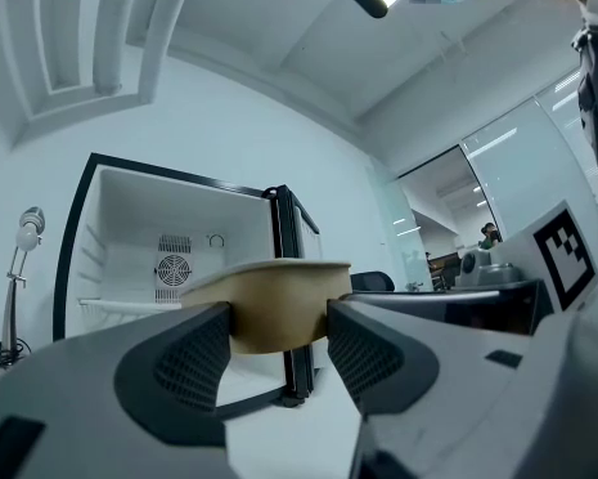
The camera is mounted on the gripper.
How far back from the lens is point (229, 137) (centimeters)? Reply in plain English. 89.6 centimetres from the camera.
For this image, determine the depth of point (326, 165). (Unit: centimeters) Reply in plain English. Somewhere near 143.2 centimetres.
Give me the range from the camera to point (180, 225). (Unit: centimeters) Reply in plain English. It's about 49.4 centimetres away.
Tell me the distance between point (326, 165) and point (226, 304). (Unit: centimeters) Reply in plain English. It comes to 148.8 centimetres.
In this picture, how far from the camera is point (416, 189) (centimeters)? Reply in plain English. I'd estimate 328.1 centimetres.
